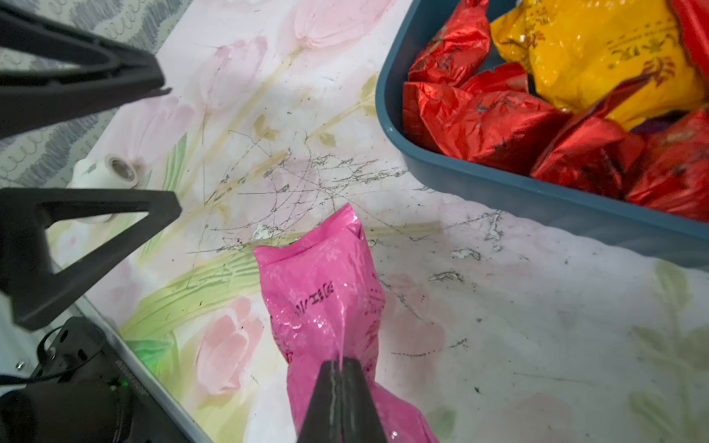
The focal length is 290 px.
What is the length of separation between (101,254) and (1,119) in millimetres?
85

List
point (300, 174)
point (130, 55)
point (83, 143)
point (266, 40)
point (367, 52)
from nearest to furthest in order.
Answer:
point (130, 55)
point (300, 174)
point (367, 52)
point (266, 40)
point (83, 143)

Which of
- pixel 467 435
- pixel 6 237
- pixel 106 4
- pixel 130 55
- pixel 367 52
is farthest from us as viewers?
pixel 106 4

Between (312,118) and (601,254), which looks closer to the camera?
(601,254)

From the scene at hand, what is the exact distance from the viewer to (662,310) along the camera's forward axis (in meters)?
0.17

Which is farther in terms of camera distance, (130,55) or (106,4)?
(106,4)

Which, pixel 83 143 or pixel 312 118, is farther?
pixel 83 143

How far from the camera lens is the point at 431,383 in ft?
0.59

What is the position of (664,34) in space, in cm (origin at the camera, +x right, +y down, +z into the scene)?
(14.4, -8.2, 14.0)

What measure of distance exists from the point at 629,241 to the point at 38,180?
1.948ft

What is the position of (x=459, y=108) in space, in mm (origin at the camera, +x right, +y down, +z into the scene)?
(65, -66, 181)

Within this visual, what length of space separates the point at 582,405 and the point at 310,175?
0.726 feet

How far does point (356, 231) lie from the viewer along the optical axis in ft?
0.39

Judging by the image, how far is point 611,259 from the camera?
177mm

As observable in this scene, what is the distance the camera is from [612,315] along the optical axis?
0.17 m

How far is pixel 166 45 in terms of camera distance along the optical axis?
1.221 feet

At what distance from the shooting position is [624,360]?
16.2 cm

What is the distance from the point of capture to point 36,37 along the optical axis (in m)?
0.08

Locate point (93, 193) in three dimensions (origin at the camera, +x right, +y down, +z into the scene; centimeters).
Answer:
(-13.9, -1.4, 14.2)

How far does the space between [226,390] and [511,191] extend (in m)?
0.23

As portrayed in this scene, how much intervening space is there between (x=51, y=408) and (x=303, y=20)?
378mm

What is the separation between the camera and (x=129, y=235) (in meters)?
0.14

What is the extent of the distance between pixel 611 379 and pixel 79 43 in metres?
0.27
